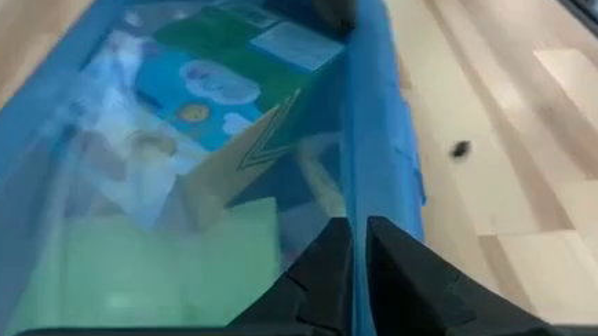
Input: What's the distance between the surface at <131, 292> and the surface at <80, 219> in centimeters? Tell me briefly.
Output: Just about 3.6 centimetres.
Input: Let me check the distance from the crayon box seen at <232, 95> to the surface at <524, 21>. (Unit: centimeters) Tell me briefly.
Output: Around 23.2 centimetres.
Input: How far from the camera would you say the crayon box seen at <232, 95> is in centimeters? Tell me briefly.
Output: About 18.2 centimetres from the camera.
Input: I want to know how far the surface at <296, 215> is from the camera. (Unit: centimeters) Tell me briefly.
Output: 17.3 centimetres, roughly.
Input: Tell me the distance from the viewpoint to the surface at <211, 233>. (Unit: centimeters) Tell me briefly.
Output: Somewhere near 16.8 centimetres.
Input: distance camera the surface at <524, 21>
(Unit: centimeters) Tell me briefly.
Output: Estimated at 30.2 centimetres.
